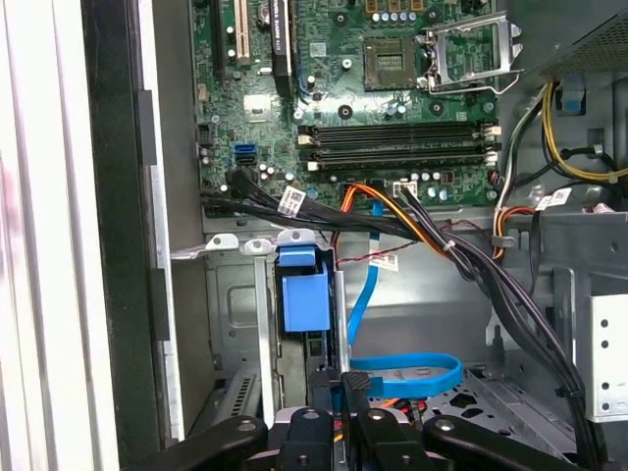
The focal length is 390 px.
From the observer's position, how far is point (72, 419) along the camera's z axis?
342 mm

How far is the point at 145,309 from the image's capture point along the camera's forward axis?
16.3 centimetres

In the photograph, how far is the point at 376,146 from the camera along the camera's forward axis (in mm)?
315

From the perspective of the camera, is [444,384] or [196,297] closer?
[444,384]

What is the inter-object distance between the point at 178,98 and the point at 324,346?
19.1 centimetres

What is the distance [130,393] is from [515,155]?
0.322 m

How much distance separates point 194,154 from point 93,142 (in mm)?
143

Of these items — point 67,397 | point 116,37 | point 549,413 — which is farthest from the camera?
point 67,397

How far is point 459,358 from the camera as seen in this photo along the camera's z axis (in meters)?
0.346

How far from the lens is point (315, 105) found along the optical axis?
0.317 meters

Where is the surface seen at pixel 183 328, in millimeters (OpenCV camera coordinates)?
(-83, 57, 251)

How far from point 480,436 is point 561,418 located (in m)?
0.212

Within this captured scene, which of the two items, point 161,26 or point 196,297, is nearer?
point 161,26

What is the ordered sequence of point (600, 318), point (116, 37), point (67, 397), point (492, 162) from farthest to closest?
point (67, 397), point (492, 162), point (600, 318), point (116, 37)

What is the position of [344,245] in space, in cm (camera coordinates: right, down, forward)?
(2.4, 0.4, 28.0)

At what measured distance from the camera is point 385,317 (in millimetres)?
344

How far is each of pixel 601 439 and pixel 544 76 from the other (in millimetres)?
248

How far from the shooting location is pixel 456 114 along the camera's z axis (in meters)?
0.320

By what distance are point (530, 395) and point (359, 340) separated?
0.452 feet

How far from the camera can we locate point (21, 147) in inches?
13.05

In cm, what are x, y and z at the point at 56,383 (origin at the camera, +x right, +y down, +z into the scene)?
(-22.5, 12.7, 34.0)

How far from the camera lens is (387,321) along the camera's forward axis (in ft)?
1.128
